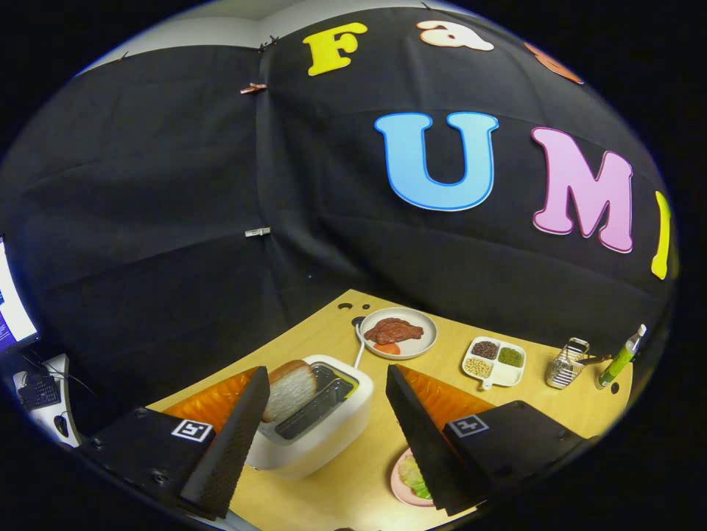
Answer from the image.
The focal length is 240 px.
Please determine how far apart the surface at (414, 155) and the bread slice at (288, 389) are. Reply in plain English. ~0.68 metres
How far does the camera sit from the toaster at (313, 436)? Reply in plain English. The toaster at (313, 436) sits about 0.20 metres away.
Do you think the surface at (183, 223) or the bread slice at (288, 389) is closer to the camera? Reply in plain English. It looks like the bread slice at (288, 389) is nearer.
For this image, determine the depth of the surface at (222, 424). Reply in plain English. I'd estimate 0.07 metres.
